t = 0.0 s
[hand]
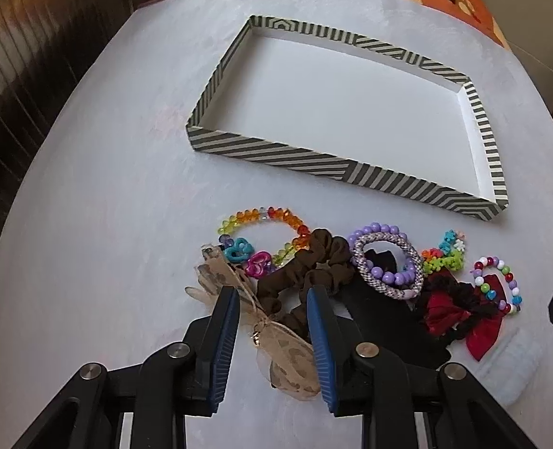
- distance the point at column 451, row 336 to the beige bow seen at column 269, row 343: 15.2 cm
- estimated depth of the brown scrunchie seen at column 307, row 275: 20.3 cm
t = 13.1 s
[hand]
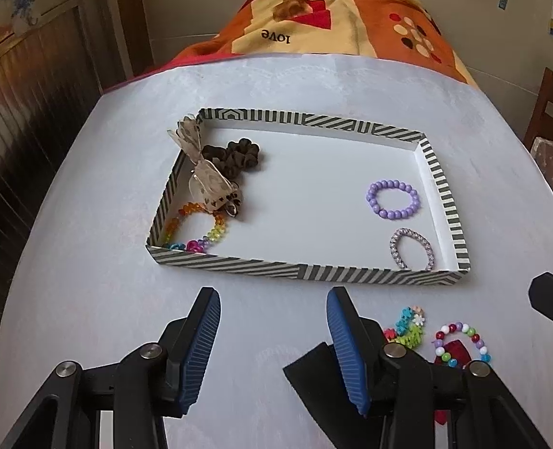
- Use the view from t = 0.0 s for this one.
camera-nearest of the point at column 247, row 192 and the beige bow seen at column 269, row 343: the beige bow seen at column 269, row 343
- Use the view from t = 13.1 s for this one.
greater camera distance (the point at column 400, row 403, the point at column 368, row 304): the point at column 368, row 304
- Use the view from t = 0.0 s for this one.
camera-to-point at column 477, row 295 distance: 22.0 cm
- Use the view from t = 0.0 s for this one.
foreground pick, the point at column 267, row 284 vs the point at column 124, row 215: the point at column 267, row 284
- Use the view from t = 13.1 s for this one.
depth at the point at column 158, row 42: 68.9 cm
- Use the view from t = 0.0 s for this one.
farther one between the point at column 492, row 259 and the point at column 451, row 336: the point at column 492, row 259
